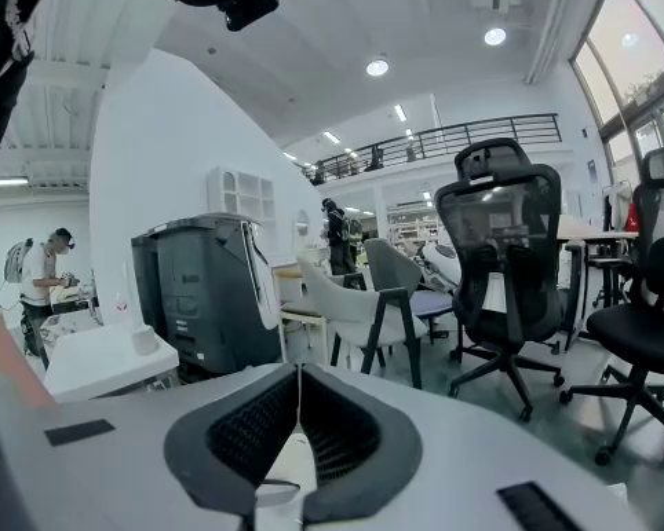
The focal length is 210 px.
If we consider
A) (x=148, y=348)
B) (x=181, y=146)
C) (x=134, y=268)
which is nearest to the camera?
(x=148, y=348)

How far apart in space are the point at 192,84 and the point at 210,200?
1.757 m

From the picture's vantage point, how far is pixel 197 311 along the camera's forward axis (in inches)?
37.61

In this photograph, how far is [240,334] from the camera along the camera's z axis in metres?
1.083

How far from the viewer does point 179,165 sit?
1809 mm

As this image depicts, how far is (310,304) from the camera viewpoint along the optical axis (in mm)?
1369

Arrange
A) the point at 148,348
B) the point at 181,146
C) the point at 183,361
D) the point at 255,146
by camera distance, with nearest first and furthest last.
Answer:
1. the point at 148,348
2. the point at 183,361
3. the point at 181,146
4. the point at 255,146

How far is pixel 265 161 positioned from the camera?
319.0 centimetres

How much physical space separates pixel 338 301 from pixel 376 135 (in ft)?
23.853

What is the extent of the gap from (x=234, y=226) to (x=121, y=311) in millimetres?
790

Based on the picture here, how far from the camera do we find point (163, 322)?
1.138 metres

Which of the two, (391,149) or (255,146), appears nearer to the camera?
(255,146)

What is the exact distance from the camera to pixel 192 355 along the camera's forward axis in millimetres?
1007

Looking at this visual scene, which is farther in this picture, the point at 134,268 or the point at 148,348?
the point at 134,268

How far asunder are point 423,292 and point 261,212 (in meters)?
2.313

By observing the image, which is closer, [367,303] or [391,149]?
[367,303]

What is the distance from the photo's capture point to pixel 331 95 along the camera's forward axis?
17.133 feet

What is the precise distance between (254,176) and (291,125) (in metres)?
4.912

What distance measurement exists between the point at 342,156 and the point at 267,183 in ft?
13.536

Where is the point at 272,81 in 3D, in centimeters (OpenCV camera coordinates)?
(-149.4, -519.6, 455.6)

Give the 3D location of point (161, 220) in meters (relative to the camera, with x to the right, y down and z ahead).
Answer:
(-1.608, -0.439, 1.571)

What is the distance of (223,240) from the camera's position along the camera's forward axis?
40.76 inches

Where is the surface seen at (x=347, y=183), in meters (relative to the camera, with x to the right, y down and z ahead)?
(0.505, -2.421, 5.984)
